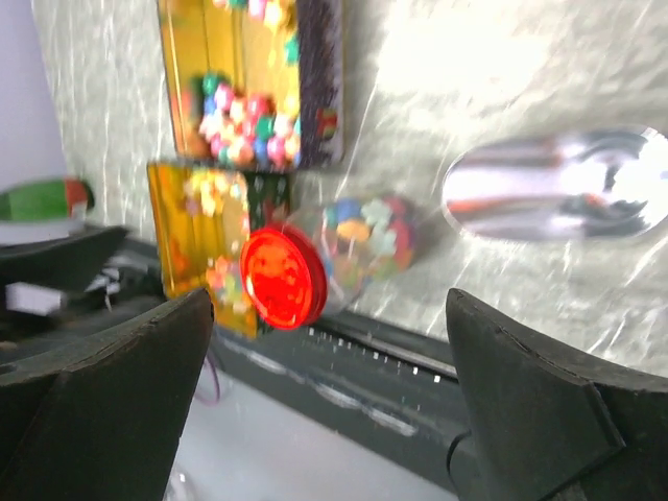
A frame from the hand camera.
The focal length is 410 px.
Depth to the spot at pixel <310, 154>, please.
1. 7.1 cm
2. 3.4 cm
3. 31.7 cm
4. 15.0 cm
3. 31.7 cm
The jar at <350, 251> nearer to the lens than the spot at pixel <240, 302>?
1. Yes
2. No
1. Yes
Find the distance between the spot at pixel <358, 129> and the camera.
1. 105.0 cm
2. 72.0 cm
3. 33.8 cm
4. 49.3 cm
3. 33.8 cm
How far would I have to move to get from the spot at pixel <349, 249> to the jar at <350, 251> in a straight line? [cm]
0.1 cm.
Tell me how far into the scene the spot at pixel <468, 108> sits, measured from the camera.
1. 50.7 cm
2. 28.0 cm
2. 28.0 cm
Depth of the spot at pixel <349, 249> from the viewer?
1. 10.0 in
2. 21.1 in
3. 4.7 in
1. 10.0 in
